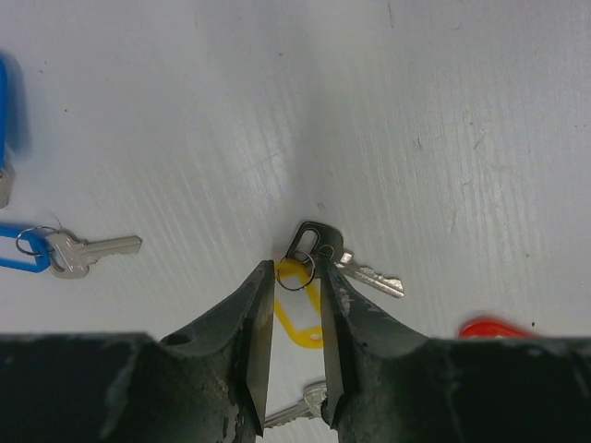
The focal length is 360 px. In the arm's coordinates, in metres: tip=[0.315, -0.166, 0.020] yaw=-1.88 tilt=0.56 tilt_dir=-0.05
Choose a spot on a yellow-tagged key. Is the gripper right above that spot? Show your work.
Yellow-tagged key: at (295, 315)
Where the gripper would land: (297, 262)
Error right in the image ≈ -0.001 m
Error up in the image ≈ -0.029 m
Image right, in the arm's axes = (cos(yaw), sin(yaw)) = (cos(-1.88), sin(-1.88)) = (-0.304, -0.953)
Image up, in the arm's axes = (-sin(yaw), cos(yaw)) = (0.953, -0.304)
Move = error right · image right + error up · image up = -0.001 · (-0.304, -0.953) + (-0.029) · (0.953, -0.304) = (-0.027, 0.010) m
Goal = tip + move = (0.315, -0.166) + (-0.027, 0.010) = (0.288, -0.156) m
Length of the move = √((-0.027)² + 0.010²) = 0.029 m
Lined up (within 0.02 m)? 0.029 ≥ 0.02, so no
